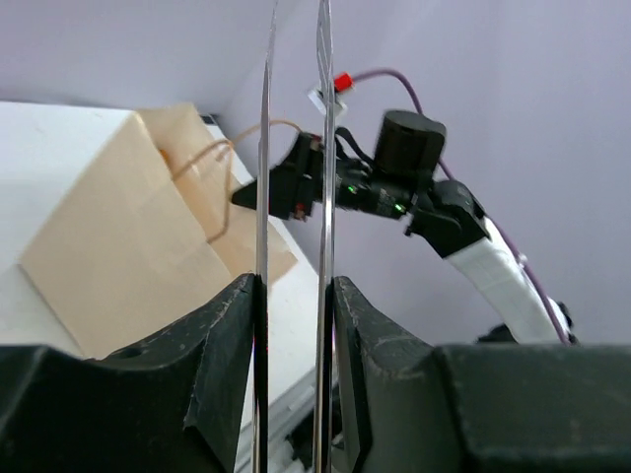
Q: Which sits further from the lens, the spot at pixel (174,352) or the spot at pixel (364,39)? Answer in a sentence.
A: As for the spot at pixel (364,39) and the spot at pixel (174,352), the farther away is the spot at pixel (364,39).
Q: The spot at pixel (364,39) is how far from the spot at pixel (225,131) (cm)? Answer in a sentence.
A: The real-world distance between the spot at pixel (225,131) and the spot at pixel (364,39) is approximately 46.2 centimeters.
Q: From the camera, how far is the spot at pixel (529,99) (cm)? Answer in a sentence.
A: Seen from the camera, the spot at pixel (529,99) lies at a depth of 71.1 centimeters.
Q: Depth estimate for the spot at pixel (245,60), please. (Unit: cm) Answer in a sentence.
A: Along the camera's viewing axis, the spot at pixel (245,60) is 95.8 centimeters out.
Q: what is distance of the spot at pixel (481,240) to the camera
(Unit: cm) Answer in a sentence.
A: The estimated depth of the spot at pixel (481,240) from the camera is 41.9 centimeters.
